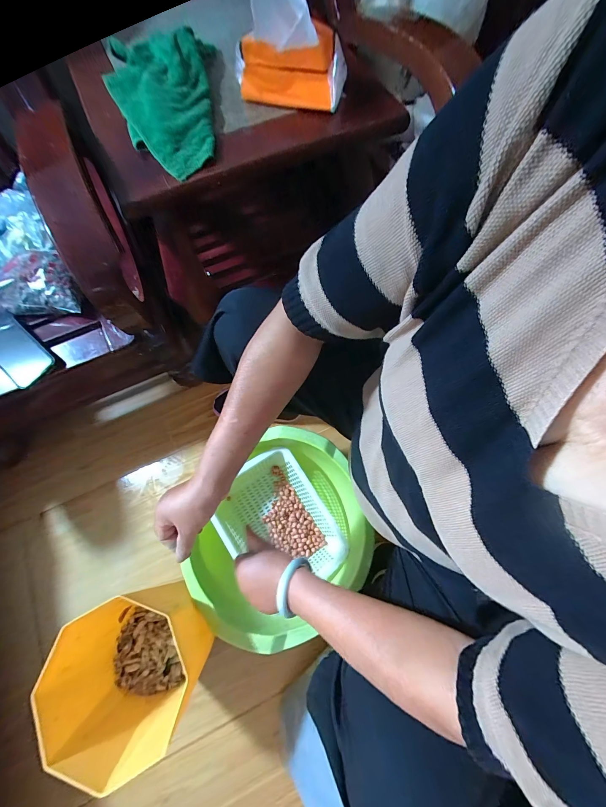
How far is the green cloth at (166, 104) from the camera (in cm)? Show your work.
Edges: (180, 26), (180, 181)
Real size: about 25.3 cm
Size in pixels = 181 - 26 = 155 px
Focal length: about 290 px
Distance from the camera = focal length * real size / size in pixels = 290 * 25.3 / 155 = 47.3 cm
